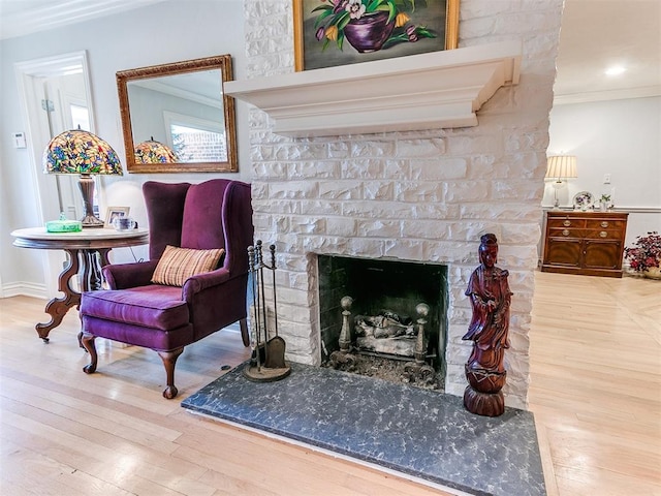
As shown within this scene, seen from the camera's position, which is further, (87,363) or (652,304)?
(652,304)

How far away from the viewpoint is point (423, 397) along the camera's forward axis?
171cm

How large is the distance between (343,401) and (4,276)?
12.4 feet

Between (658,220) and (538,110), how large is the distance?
4.42 m

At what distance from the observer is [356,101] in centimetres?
152

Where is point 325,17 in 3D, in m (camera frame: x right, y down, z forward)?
(-0.02, -1.07, 1.68)

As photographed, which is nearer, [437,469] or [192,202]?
[437,469]

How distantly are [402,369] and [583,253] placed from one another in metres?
3.71

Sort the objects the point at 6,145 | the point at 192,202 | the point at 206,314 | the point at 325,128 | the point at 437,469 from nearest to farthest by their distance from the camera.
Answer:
the point at 437,469 < the point at 325,128 < the point at 206,314 < the point at 192,202 < the point at 6,145

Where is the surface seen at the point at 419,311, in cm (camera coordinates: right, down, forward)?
(47, 34, 192)

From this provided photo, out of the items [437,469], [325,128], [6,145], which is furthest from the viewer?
[6,145]

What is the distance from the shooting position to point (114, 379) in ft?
6.68

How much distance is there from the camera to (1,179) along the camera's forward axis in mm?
3443

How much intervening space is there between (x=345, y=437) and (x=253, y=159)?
1.44 metres

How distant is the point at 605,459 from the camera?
4.69ft

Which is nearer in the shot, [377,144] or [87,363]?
[377,144]

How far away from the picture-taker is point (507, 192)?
4.94 ft

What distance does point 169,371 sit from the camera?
1.84 meters

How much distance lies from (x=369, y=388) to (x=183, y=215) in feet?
5.53

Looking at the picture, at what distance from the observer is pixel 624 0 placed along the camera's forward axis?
2.34 meters

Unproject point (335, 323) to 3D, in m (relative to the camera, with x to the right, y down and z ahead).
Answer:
(0.03, 0.46, 2.18)

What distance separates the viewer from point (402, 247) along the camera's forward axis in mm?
1709

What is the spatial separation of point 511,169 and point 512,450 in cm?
109
